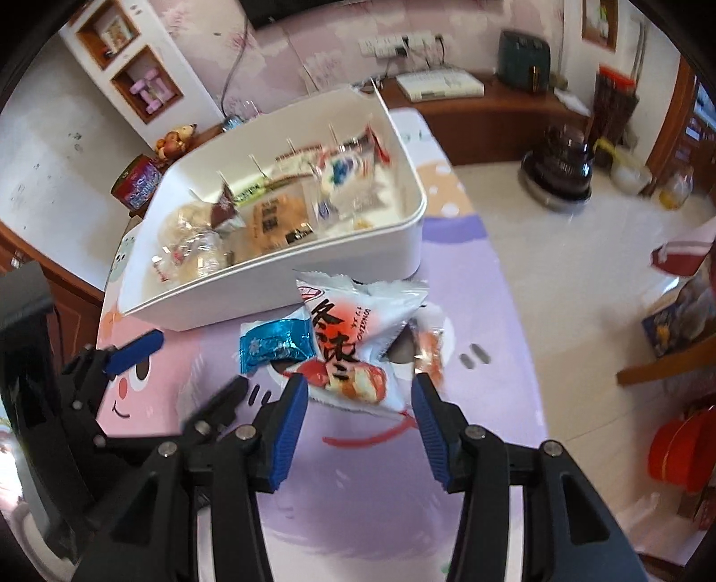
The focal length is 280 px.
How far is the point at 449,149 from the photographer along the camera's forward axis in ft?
3.321

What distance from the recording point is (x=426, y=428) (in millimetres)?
93

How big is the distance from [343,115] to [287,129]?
0.075 m

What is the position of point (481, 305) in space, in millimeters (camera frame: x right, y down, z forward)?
(101, -2, 211)

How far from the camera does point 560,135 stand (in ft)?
2.261

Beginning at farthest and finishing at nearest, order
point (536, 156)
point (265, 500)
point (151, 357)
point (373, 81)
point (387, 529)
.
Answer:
1. point (373, 81)
2. point (536, 156)
3. point (151, 357)
4. point (265, 500)
5. point (387, 529)

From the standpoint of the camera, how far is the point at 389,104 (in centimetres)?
85.7

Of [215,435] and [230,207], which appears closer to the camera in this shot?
[215,435]

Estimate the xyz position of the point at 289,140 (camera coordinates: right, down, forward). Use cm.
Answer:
(-9.3, -22.6, 31.1)

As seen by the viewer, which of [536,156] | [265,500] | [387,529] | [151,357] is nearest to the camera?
[387,529]

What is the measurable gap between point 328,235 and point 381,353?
0.137m

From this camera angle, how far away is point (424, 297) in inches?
6.82

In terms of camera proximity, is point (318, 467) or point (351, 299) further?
point (318, 467)

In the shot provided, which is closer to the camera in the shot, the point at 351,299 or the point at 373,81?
the point at 351,299

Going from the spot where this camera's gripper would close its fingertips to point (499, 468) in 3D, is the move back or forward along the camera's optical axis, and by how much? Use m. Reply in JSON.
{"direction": "back", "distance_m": 0.070}

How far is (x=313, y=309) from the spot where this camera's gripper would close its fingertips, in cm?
6.7

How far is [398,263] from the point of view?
0.199 m

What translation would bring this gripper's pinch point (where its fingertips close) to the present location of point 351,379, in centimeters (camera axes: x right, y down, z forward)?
(-0.6, 0.5, 2.7)

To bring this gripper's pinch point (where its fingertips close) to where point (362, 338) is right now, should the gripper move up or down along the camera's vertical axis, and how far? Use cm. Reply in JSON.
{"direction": "up", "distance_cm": 1.9}

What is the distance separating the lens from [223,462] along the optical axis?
62 mm

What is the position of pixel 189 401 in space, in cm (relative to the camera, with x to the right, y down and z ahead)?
(-18.5, 10.2, 24.6)

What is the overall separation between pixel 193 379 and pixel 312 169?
0.902 ft

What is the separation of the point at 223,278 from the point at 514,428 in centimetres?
24.4

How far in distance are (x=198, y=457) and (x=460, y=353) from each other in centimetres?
18.9

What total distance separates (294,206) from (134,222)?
2642mm

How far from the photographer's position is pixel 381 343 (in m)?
0.173

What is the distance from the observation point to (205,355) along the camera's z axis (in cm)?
26.1
